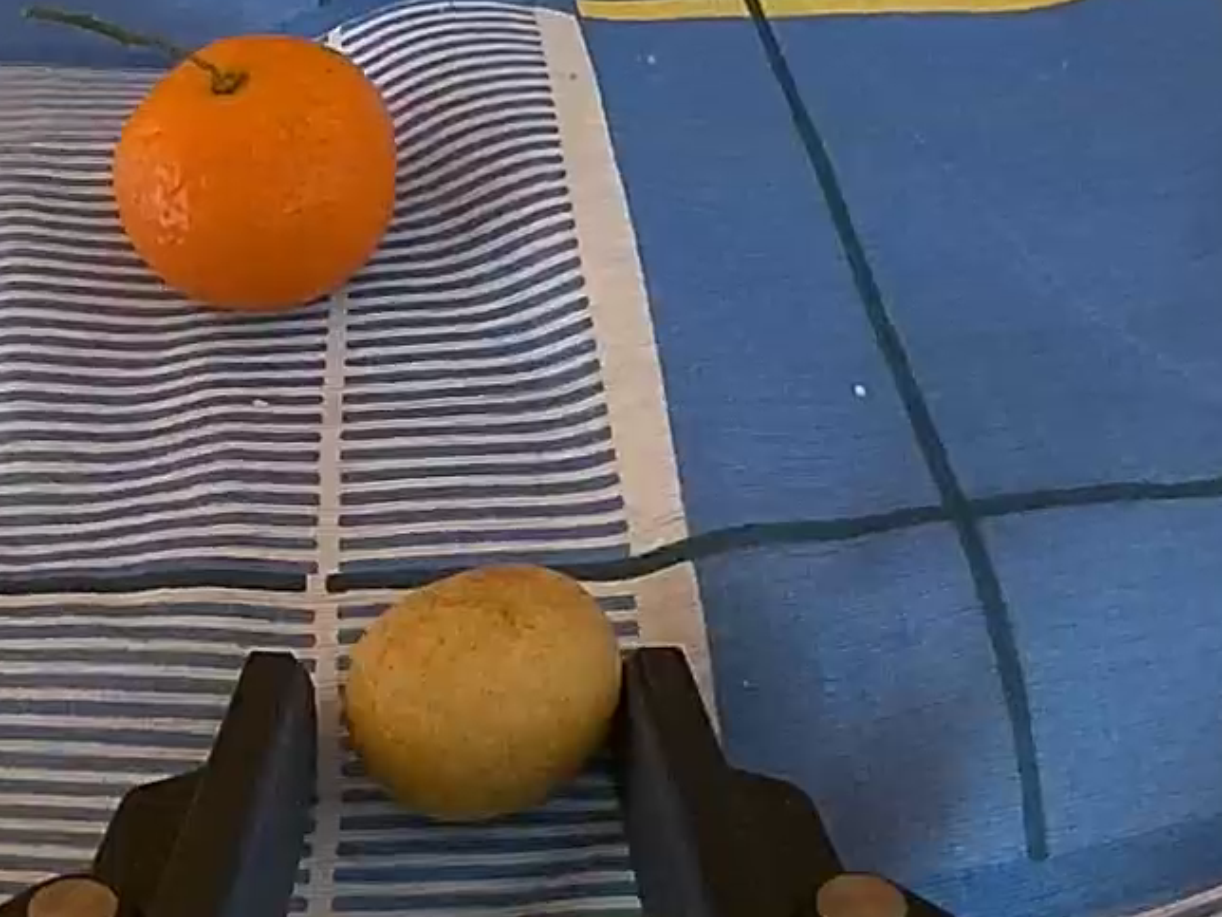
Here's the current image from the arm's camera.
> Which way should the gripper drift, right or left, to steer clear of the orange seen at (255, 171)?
Right
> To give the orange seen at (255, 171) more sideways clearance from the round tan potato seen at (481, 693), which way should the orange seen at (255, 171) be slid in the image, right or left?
Left
